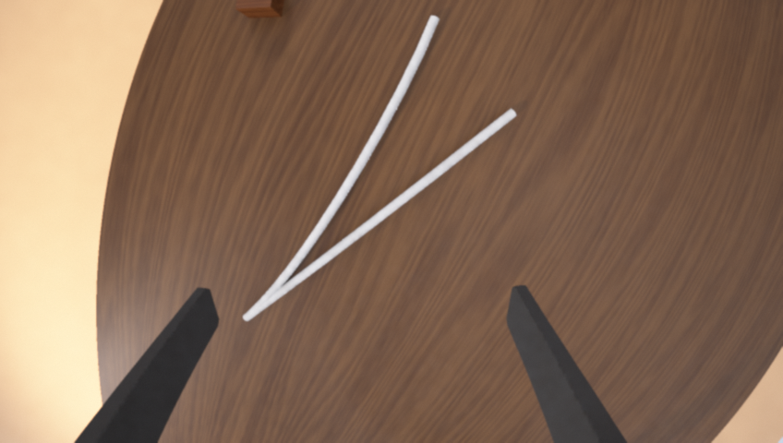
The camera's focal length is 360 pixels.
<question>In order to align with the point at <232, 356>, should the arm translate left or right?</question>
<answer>Left!</answer>
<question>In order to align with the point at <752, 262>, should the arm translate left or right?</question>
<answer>Right!</answer>
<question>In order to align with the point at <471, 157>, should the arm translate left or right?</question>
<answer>Right!</answer>
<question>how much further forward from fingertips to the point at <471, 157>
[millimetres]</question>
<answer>Approximately 140 millimetres.</answer>
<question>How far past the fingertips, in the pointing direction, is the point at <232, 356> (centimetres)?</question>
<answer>12.4 centimetres.</answer>
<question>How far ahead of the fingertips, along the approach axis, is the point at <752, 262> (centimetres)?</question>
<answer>That'd be 12.4 centimetres.</answer>
